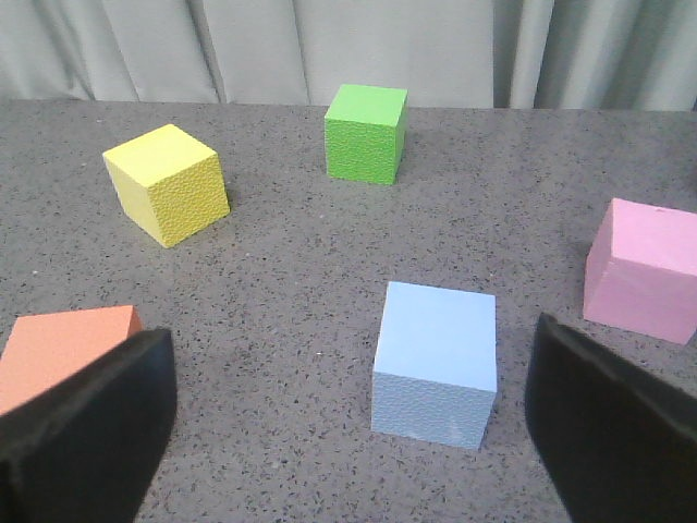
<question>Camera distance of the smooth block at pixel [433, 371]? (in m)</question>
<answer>0.262 m</answer>
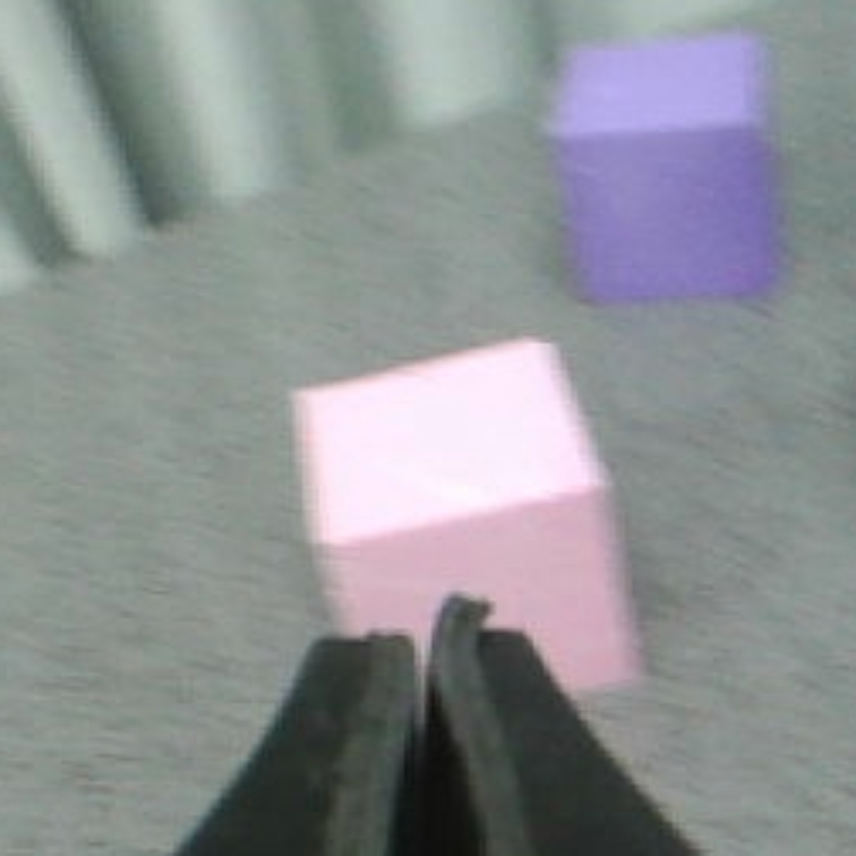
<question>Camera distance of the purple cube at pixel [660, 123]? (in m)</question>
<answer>0.483 m</answer>
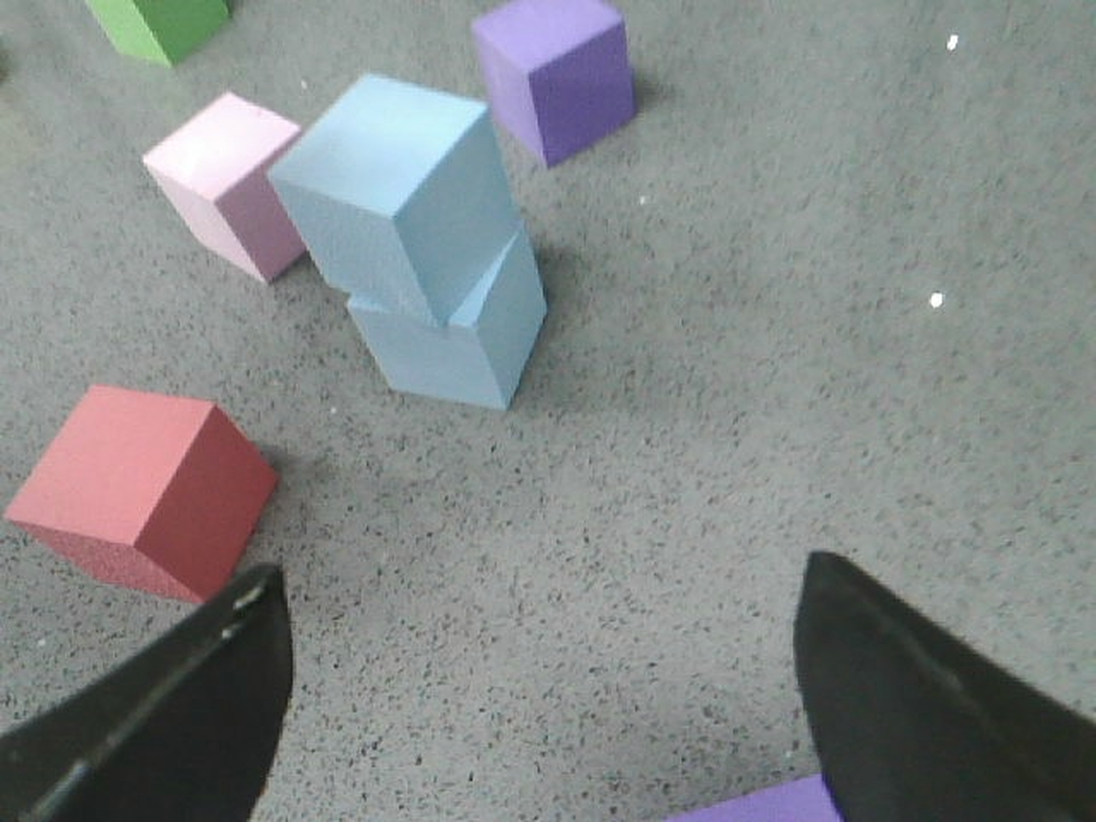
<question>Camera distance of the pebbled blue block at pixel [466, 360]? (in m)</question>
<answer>0.353 m</answer>
